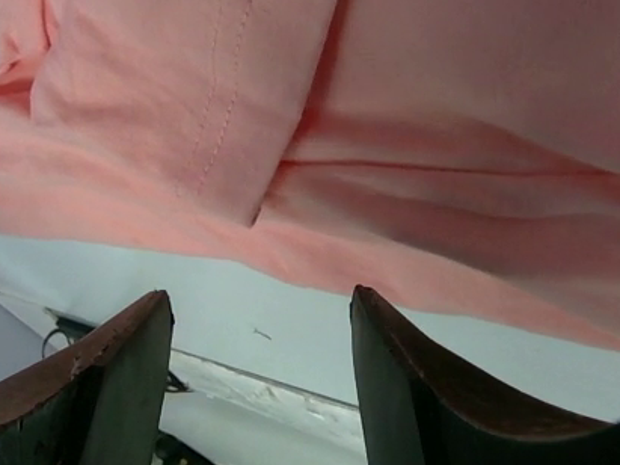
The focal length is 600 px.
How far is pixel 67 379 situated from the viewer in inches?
3.41

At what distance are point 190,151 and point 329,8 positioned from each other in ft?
0.205

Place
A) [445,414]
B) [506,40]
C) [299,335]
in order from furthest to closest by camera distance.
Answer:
[299,335] > [506,40] > [445,414]

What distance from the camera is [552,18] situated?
0.103m

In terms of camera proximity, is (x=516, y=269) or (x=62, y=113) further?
(x=62, y=113)

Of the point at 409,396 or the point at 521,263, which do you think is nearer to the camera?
the point at 409,396

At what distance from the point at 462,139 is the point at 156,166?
91mm

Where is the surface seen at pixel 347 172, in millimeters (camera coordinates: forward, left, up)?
(151, -9, 15)

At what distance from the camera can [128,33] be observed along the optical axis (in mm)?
151

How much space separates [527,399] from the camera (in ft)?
0.272

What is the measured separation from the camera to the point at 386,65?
0.128m

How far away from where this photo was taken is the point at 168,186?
17.8cm

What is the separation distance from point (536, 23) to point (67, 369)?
3.84 inches

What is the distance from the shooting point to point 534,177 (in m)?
0.127

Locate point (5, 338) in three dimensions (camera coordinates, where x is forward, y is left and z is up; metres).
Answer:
(0.835, 0.438, -0.153)

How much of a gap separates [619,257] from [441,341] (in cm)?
12.3

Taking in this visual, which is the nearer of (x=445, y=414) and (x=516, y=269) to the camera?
(x=445, y=414)

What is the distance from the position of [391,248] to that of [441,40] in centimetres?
6.6

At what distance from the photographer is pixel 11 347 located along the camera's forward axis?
84.1cm

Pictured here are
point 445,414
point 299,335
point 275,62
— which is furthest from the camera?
point 299,335

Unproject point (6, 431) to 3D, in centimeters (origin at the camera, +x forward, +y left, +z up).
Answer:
(6.2, 3.3, -2.1)

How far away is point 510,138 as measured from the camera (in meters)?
0.123

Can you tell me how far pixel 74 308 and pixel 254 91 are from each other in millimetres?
515
